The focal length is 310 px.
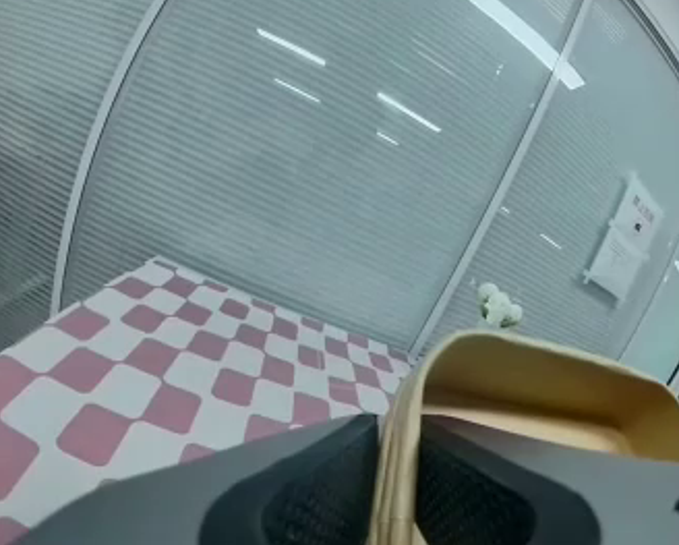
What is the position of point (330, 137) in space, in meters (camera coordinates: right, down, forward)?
(-0.029, -0.344, 0.756)

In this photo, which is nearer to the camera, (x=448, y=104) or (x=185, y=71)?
(x=185, y=71)

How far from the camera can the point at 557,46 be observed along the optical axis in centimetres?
70.8

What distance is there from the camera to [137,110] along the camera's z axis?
0.684 metres

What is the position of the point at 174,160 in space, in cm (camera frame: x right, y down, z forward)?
(-42.6, -27.9, 73.5)

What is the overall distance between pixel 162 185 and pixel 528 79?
3.582 ft

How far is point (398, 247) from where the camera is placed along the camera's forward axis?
0.859 metres

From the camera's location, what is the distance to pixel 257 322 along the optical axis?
72.0 centimetres

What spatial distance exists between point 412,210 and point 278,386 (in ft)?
1.864

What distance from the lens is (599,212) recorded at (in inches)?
35.06

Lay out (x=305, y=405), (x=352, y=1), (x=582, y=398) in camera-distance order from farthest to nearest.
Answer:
(x=352, y=1)
(x=305, y=405)
(x=582, y=398)

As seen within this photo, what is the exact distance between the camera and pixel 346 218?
32.37 inches

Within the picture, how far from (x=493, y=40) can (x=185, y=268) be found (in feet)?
3.520

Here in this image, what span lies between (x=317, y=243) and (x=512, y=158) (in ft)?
2.072

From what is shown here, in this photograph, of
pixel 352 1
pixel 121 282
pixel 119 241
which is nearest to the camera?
pixel 121 282

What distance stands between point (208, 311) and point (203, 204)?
0.291m

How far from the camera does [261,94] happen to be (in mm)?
708

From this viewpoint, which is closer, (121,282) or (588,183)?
(121,282)

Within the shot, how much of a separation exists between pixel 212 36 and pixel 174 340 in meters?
0.719

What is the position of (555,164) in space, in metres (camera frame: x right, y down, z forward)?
(0.693, -0.348, 0.825)

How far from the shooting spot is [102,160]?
70.9 cm

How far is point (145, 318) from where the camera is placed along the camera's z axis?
533mm

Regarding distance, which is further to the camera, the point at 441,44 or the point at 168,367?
the point at 441,44
